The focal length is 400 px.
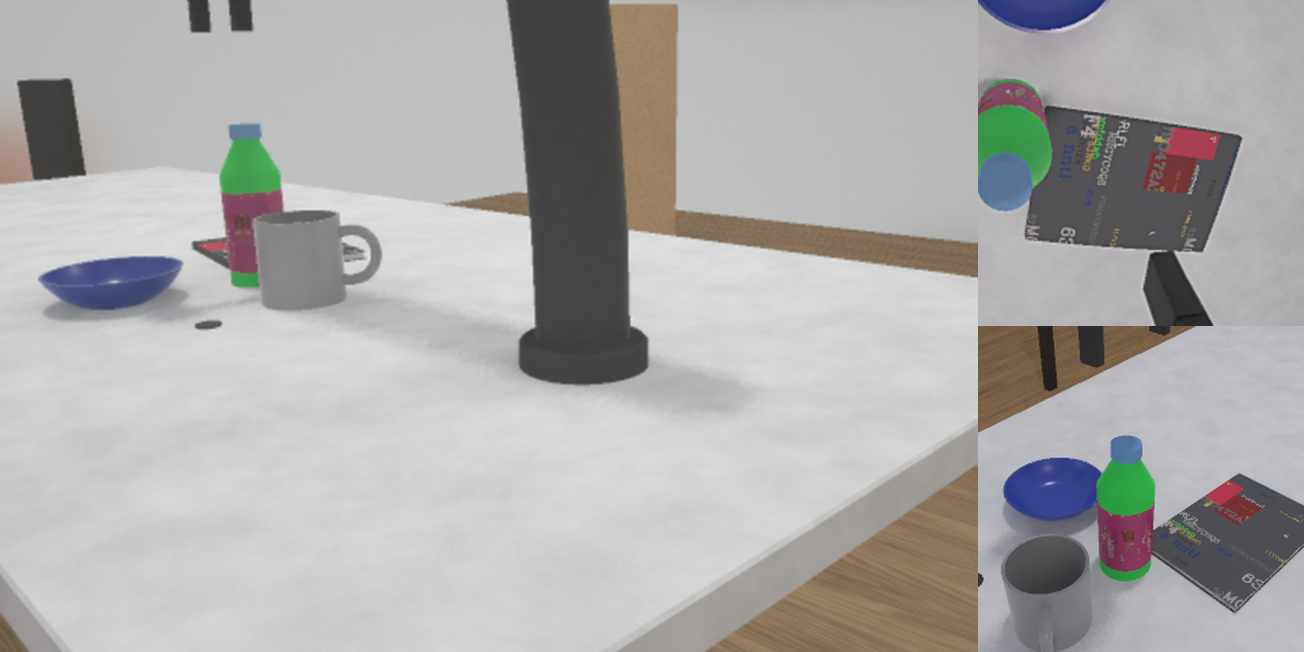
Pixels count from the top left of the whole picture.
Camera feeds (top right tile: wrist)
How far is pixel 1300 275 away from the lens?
1.779 ft

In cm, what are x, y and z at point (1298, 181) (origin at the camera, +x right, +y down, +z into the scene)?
(19.3, 2.3, 47.0)

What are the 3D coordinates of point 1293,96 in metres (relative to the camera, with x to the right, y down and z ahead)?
(0.171, -0.069, 0.422)

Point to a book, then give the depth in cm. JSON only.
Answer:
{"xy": [1130, 182], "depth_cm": 39.4}

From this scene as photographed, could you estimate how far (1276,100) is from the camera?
417mm

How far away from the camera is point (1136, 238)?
1.388ft

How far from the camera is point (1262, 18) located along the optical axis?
14.87 inches

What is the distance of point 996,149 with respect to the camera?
0.22 m

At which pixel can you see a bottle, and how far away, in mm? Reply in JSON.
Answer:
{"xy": [1007, 144], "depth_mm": 221}

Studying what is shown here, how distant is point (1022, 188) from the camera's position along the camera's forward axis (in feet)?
0.69

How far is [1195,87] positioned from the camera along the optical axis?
38.5 cm

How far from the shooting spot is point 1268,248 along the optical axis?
49.9 cm
